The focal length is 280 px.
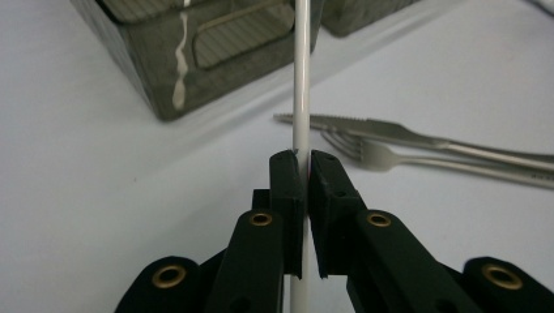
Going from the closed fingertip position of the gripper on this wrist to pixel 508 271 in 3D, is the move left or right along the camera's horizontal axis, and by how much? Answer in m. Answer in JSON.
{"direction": "right", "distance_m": 0.037}

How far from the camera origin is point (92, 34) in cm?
25.0

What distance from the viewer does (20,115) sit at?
0.662 feet

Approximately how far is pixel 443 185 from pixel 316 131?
95 millimetres

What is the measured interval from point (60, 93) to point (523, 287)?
0.905 feet

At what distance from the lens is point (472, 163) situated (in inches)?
7.83

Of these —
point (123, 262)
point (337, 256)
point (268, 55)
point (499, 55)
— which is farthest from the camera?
point (499, 55)

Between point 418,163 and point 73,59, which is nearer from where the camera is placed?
point 418,163

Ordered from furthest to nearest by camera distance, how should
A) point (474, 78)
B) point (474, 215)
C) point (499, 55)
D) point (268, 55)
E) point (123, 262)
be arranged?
point (499, 55)
point (474, 78)
point (268, 55)
point (474, 215)
point (123, 262)

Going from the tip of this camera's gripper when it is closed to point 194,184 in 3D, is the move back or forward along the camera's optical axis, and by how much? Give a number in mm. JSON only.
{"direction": "forward", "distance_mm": 69}

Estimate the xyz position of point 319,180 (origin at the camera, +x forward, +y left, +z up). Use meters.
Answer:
(0.088, -0.013, -0.007)

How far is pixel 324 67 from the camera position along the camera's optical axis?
0.250m

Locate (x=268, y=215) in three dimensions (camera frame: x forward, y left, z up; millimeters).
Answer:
(73, 2, -15)

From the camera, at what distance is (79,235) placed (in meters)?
0.162

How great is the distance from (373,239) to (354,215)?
0.011m

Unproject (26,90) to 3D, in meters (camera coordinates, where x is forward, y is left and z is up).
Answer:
(0.214, 0.190, 0.050)

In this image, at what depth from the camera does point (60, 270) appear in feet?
0.497

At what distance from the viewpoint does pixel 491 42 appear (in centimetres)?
28.6

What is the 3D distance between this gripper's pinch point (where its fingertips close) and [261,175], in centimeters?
7.8

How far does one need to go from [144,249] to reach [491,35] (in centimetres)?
37.1

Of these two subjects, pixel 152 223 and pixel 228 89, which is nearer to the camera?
pixel 152 223

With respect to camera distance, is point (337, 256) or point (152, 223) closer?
point (337, 256)

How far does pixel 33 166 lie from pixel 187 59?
12.3 centimetres

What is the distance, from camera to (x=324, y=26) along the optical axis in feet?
0.911

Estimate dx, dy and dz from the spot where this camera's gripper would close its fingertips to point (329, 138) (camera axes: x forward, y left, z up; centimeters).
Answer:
(9.3, -2.9, 2.0)

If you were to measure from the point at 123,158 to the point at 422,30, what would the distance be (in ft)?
0.988

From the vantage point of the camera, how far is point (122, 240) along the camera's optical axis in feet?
0.529
